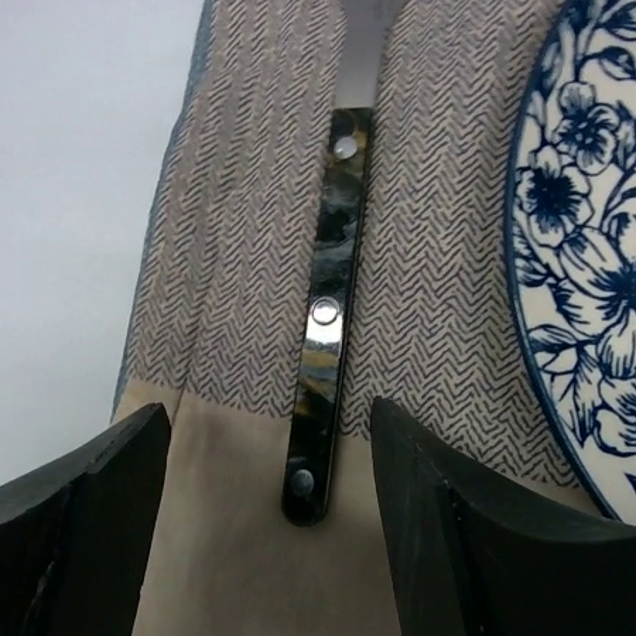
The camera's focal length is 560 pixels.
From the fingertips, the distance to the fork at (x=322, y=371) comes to 0.02 meters.
